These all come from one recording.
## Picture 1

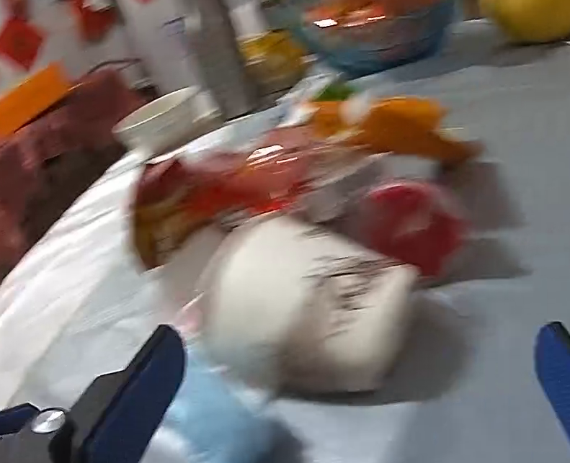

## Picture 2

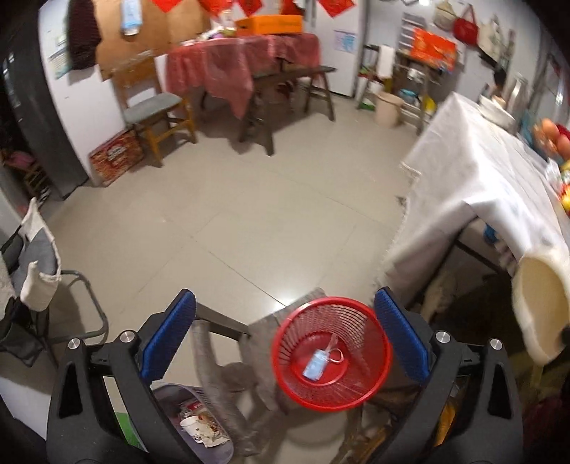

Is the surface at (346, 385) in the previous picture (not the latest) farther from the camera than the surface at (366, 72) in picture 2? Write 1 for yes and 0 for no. 0
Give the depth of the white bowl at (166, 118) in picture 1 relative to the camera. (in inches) 19.8 inches.
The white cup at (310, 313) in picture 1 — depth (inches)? 6.3 inches.
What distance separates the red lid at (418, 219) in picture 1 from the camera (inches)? 7.1 inches.
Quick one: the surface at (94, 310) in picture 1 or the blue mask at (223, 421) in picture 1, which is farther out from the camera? The surface at (94, 310) in picture 1.
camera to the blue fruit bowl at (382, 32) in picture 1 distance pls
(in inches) 17.7 inches.
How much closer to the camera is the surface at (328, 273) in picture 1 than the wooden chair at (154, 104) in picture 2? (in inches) 35.9 inches.
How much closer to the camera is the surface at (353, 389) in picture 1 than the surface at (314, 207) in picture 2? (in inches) 36.7 inches.
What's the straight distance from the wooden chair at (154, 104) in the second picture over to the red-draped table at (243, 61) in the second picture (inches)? 26.0 inches.
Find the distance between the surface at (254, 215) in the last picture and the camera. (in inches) 42.0 inches.
